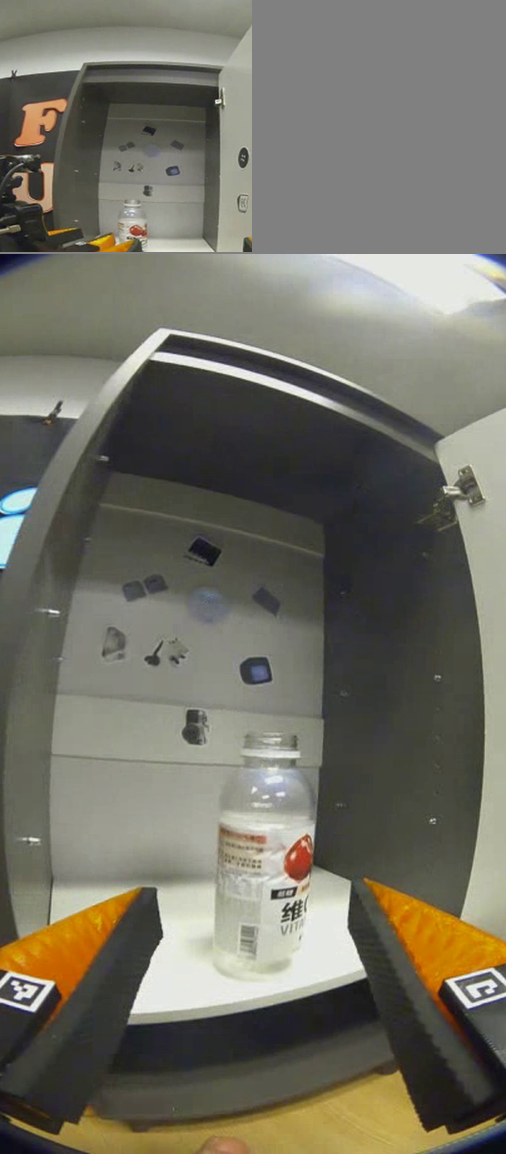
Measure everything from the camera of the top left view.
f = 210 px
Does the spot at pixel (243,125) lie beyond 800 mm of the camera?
no
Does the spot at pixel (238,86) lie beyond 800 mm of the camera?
no
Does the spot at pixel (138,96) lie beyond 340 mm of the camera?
yes
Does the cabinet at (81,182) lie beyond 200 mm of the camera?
yes
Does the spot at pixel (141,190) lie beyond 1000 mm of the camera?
no
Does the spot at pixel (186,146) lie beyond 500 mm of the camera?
yes
